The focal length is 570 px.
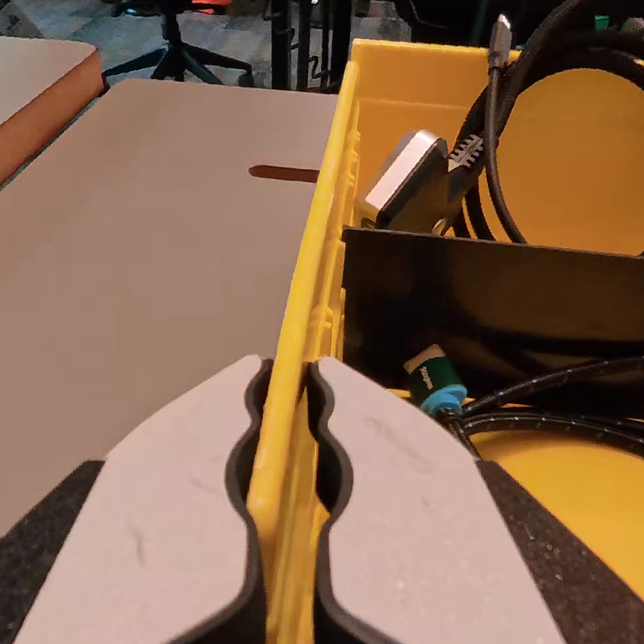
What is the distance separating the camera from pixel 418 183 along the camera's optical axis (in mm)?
245

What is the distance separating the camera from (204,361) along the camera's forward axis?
26.9cm

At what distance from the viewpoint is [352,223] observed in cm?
24.0

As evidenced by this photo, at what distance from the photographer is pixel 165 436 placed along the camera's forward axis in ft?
0.315

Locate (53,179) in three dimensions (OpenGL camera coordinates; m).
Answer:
(-0.184, 0.090, -0.402)

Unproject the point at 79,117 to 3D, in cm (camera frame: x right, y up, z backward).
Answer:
(-20.0, 15.9, -49.2)

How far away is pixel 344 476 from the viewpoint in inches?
3.59

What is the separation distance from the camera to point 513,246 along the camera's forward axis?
20.4cm

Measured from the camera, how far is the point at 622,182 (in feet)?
1.072

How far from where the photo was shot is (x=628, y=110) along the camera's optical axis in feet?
1.021

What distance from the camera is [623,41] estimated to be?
0.281 metres
